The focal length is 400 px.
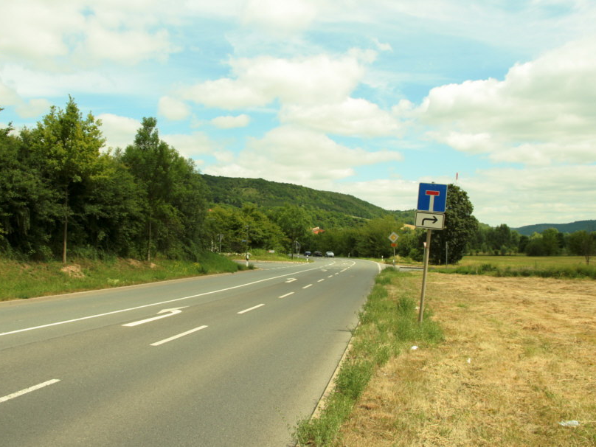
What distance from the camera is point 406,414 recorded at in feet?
13.8

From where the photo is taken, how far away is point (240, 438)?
146 inches

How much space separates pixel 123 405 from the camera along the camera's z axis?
14.5 ft

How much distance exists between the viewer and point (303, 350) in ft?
24.1

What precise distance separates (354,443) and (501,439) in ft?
4.52

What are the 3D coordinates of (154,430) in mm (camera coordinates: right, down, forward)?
(-1373, 1982, 3828)

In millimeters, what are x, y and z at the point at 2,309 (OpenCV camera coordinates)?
(-8381, 2441, 11392)

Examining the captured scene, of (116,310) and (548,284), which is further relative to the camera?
(548,284)

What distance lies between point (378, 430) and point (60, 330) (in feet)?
23.5

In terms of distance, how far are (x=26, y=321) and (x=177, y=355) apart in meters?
5.12

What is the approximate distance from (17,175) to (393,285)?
61.6 feet

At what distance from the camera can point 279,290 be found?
18260 mm

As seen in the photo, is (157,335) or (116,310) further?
(116,310)

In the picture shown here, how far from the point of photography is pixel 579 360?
21.4 feet

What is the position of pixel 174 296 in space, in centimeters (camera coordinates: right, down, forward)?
(-466, 277, 1508)

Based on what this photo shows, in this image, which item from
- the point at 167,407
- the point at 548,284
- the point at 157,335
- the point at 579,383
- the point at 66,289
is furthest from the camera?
the point at 548,284

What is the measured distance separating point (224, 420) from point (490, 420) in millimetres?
2747

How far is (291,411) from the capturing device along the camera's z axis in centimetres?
445

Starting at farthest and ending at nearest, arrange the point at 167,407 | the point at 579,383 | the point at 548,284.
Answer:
the point at 548,284 → the point at 579,383 → the point at 167,407

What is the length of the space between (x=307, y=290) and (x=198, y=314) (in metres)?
8.83

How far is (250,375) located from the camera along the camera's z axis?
222 inches

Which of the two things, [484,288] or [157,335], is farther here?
[484,288]

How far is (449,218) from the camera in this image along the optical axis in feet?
190
